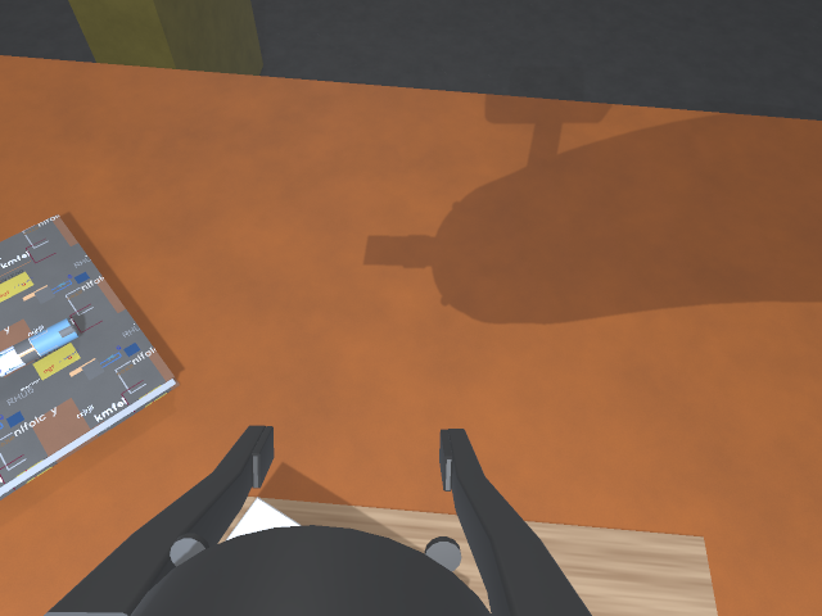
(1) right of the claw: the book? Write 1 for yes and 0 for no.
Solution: 0
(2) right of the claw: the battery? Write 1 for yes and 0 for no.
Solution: 0
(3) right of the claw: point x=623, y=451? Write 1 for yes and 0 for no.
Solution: 1
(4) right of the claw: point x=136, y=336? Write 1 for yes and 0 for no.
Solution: 0
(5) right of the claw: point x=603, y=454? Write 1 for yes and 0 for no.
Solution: 1
